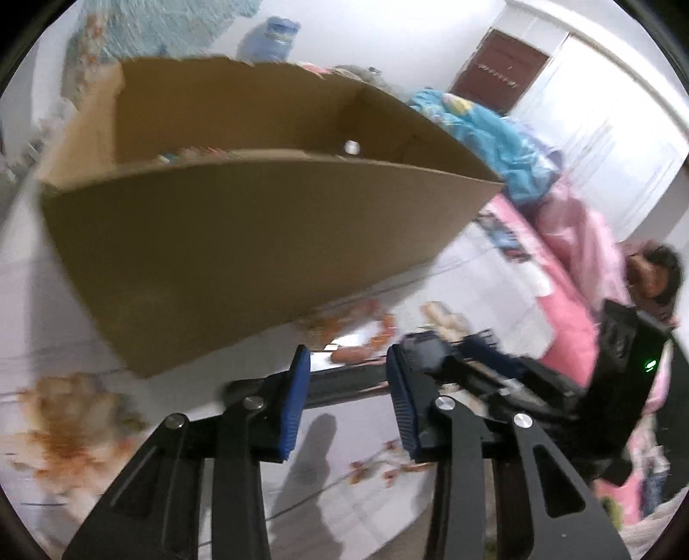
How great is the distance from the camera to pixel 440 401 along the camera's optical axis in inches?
2.95

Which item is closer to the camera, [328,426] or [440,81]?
[328,426]

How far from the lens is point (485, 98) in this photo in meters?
1.935

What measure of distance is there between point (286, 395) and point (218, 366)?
0.225 ft

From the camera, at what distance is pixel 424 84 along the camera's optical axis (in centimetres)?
205.5

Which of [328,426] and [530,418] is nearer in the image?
[530,418]

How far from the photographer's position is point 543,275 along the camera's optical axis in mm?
354

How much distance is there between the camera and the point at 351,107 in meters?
0.287

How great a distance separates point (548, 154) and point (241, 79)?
101.3 cm

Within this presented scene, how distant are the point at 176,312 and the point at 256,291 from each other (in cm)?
3.6

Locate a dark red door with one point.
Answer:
(500, 69)

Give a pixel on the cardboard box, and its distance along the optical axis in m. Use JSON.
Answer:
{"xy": [241, 254], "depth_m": 0.080}

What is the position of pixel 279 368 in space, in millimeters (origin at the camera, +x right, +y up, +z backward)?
(-37, -44, -142)

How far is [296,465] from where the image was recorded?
11.3 centimetres

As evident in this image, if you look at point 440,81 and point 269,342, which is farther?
point 440,81

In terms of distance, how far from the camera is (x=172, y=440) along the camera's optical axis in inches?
2.18

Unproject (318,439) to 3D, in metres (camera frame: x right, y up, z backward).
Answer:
(-0.015, -0.080, -0.126)

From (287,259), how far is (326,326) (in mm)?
78

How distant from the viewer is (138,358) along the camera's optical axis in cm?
8.6
